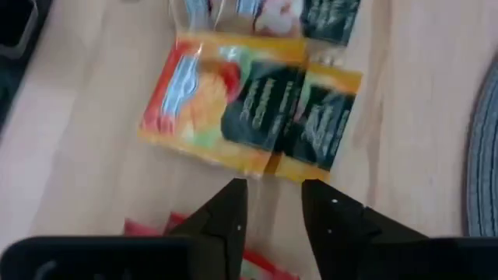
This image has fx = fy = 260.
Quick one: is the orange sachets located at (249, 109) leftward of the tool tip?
yes
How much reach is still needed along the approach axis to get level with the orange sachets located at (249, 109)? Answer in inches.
Around 0.8 in forward.
